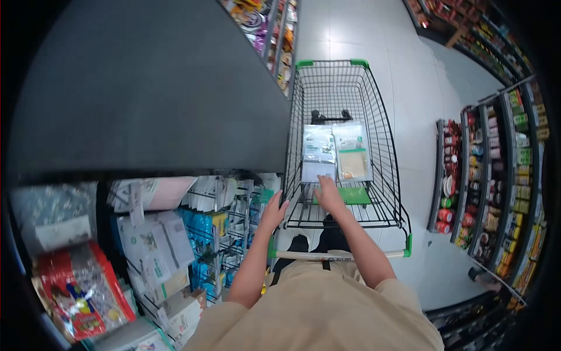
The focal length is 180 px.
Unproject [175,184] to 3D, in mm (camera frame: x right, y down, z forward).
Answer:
(-350, 12, 516)

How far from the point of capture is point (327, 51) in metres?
1.39

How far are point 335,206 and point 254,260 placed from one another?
0.943 ft

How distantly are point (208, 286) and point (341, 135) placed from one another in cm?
114.4

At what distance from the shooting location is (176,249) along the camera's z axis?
526 millimetres

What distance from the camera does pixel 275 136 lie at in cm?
114.3

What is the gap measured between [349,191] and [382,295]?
1.946 ft

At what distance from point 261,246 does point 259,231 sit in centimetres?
5.2

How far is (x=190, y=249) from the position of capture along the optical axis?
598 mm

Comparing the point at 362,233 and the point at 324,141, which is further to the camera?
the point at 324,141

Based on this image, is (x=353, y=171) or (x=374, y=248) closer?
(x=374, y=248)

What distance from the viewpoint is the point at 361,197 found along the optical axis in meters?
0.79

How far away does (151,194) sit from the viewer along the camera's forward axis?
0.46 m

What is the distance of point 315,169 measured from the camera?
97.5 cm

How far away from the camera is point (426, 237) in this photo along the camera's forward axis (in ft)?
4.19

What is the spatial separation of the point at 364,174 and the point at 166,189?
940 mm

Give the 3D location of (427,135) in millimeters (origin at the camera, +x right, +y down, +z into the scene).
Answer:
(1401, -428, 1261)

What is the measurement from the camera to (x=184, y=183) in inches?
22.10

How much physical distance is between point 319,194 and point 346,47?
1.70 m

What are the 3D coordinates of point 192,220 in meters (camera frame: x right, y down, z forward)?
(-0.424, 0.190, 0.763)
